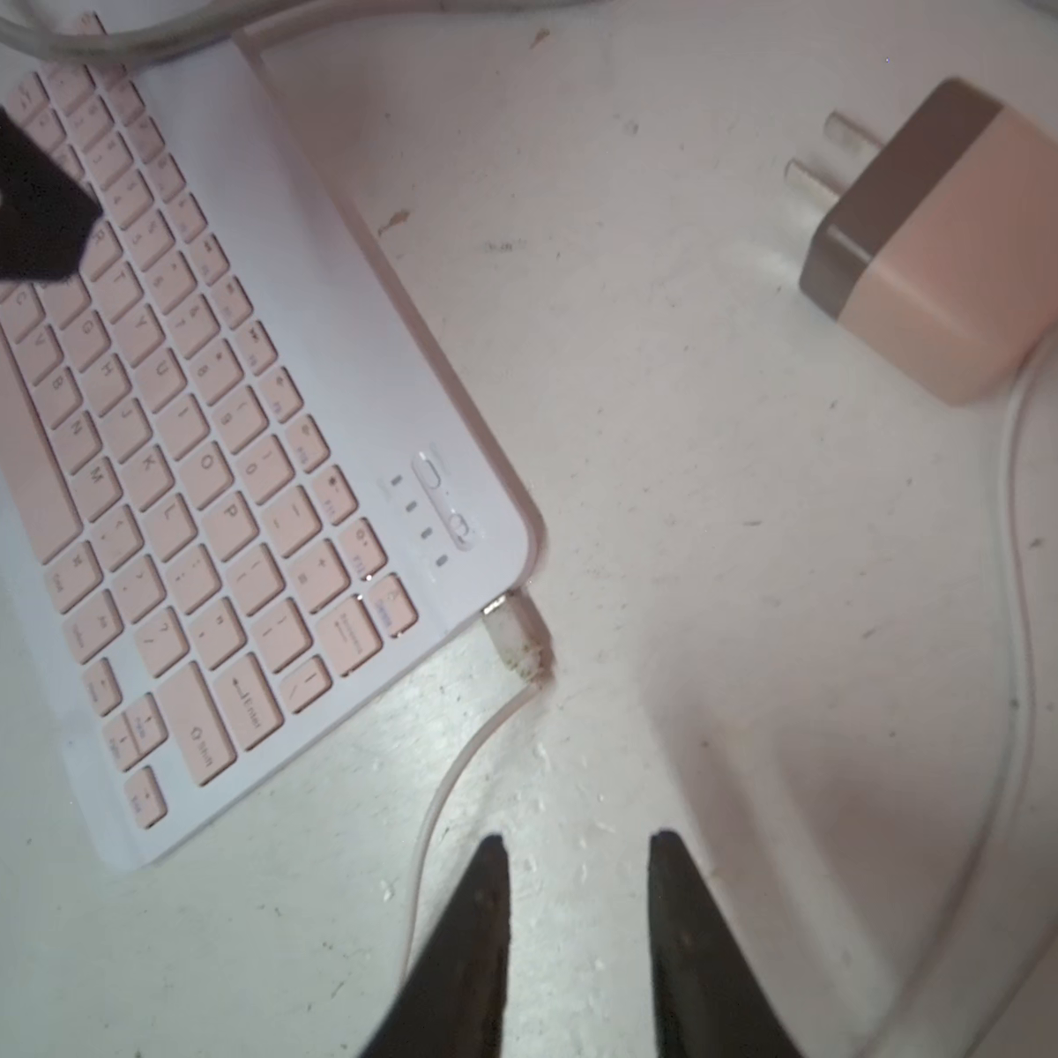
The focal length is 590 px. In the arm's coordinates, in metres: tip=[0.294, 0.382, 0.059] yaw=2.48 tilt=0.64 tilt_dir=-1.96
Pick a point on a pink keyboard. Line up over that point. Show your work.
Pink keyboard: at (227, 597)
Where the gripper would land: (625, 790)
Error right in the image ~ -0.114 m
Error up in the image ~ 0.042 m
Image right, in the arm's axes = (cos(yaw), sin(yaw)) = (cos(2.48), sin(2.48)) = (-0.789, 0.614)
Image up, in the arm's axes = (-sin(yaw), cos(yaw)) = (-0.614, -0.789)
Move = error right * image right + error up * image up = -0.114 * (-0.789, 0.614) + 0.042 * (-0.614, -0.789) = (0.064, -0.103) m
Goal = tip + move = (0.294, 0.382) + (0.064, -0.103) = (0.358, 0.279) m
Length of the move = sqrt(0.064**2 + (-0.103)**2) = 0.121 m
Lined up before moving (within 0.02 m)? 0.121 >= 0.02, so no
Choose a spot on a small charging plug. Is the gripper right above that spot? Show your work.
Small charging plug: at (974, 229)
Where the gripper would land: (625, 790)
Error right in the image ~ 0.071 m
Error up in the image ~ 0.106 m
Image right, in the arm's axes = (cos(yaw), sin(yaw)) = (cos(2.48), sin(2.48)) = (-0.789, 0.614)
Image up, in the arm's axes = (-sin(yaw), cos(yaw)) = (-0.614, -0.789)
Move = error right * image right + error up * image up = 0.071 * (-0.789, 0.614) + 0.106 * (-0.614, -0.789) = (-0.121, -0.040) m
Goal = tip + move = (0.294, 0.382) + (-0.121, -0.040) = (0.173, 0.342) m
Length of the move = sqrt((-0.121)**2 + (-0.040)**2) = 0.127 m
Lined up (within 0.02 m)? 0.127 >= 0.02, so no
